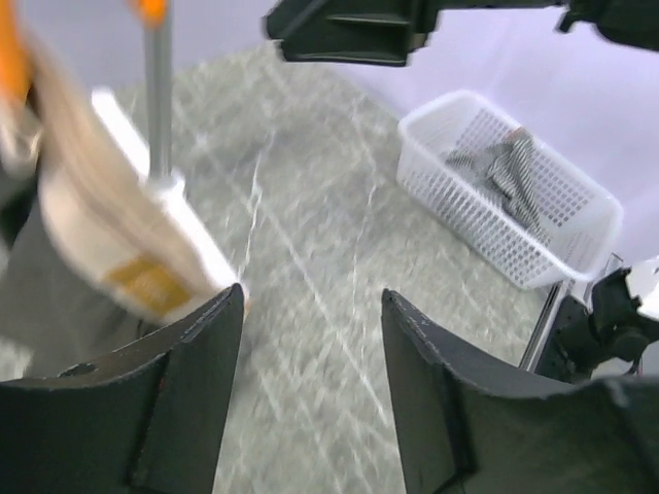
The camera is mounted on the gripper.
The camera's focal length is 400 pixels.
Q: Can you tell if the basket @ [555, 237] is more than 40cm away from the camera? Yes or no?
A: Yes.
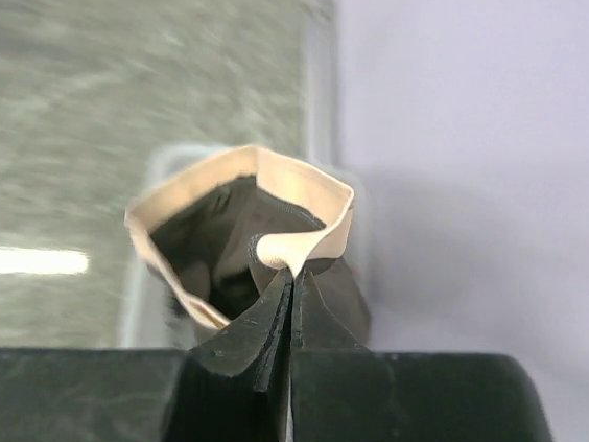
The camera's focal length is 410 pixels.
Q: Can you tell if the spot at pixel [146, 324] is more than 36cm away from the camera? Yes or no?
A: Yes.
